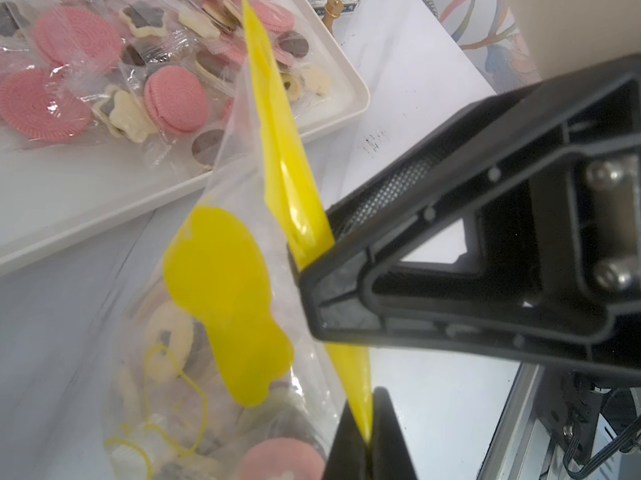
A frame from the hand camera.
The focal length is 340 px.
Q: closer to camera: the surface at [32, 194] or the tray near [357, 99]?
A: The surface at [32, 194] is closer to the camera.
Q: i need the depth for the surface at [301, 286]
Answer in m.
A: The surface at [301, 286] sits about 0.076 m away.
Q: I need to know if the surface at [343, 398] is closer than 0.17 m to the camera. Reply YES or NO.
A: YES.
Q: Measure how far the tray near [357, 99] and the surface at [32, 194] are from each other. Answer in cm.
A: Around 26.3 cm.
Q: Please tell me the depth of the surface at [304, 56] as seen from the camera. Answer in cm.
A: Close to 33.4 cm.
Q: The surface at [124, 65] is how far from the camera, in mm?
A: Looks like 234 mm.
